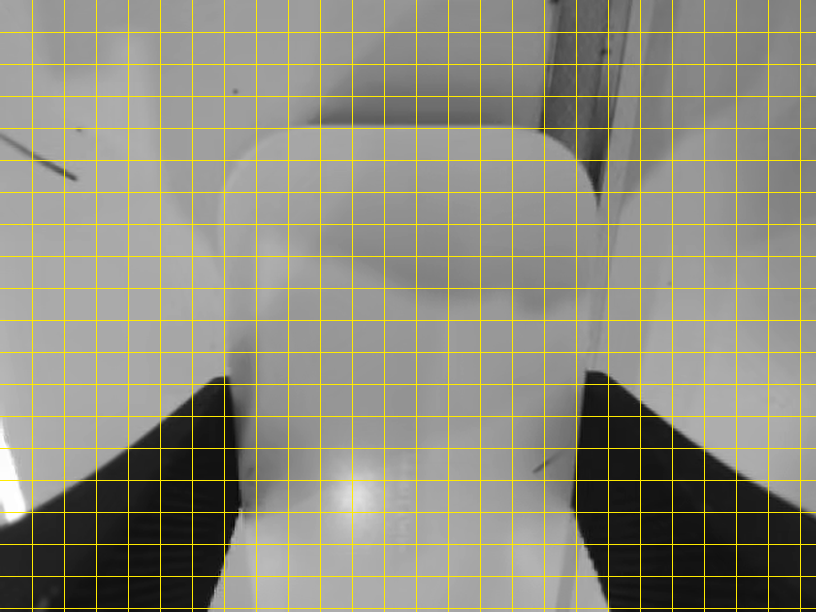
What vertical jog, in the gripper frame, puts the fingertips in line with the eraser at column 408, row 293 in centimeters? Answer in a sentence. Jog 3.0 centimetres up.
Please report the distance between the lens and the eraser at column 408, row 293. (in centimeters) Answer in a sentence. The eraser at column 408, row 293 sits about 10.1 centimetres away.
